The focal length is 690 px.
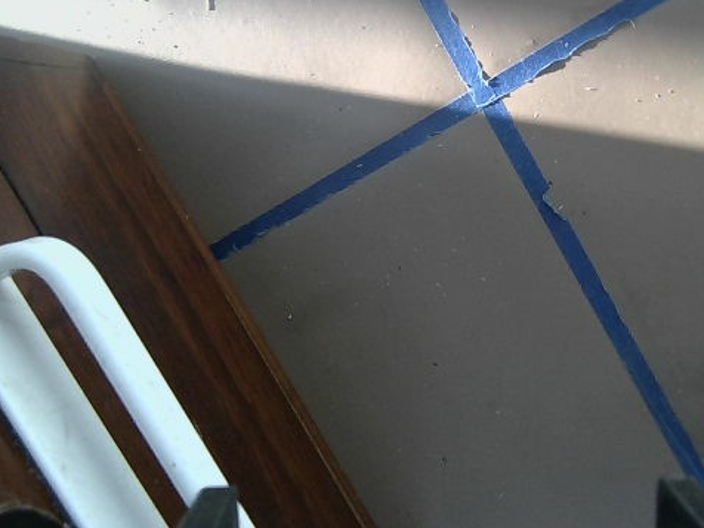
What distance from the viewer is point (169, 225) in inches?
12.93

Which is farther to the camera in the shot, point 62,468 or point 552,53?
point 552,53

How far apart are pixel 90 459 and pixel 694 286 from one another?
262 millimetres

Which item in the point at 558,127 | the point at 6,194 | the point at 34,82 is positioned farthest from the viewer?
the point at 558,127

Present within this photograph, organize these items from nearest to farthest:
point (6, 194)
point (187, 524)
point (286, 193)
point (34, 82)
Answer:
point (187, 524), point (6, 194), point (34, 82), point (286, 193)

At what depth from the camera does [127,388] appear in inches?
7.62

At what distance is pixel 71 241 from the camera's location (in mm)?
258

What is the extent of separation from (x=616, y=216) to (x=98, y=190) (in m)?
0.229

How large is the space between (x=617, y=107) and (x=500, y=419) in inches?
6.32

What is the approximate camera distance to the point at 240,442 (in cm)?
29.2

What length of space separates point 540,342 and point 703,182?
0.105 m

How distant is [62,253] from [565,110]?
0.222 metres

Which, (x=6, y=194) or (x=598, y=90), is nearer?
(x=6, y=194)

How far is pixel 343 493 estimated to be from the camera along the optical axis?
35.3 centimetres

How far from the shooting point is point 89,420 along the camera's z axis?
0.216m

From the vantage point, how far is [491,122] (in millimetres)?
317

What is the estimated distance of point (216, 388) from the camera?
0.296m

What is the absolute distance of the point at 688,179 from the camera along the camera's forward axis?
0.996ft

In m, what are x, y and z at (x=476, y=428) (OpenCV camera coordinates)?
(0.063, 0.083, 0.346)

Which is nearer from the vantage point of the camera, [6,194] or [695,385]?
[6,194]

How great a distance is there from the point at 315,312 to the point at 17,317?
0.164m

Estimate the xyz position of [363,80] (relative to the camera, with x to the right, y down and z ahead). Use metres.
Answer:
(0.005, -0.087, 0.326)

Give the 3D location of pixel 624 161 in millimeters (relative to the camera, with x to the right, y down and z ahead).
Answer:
(125, -47, 308)
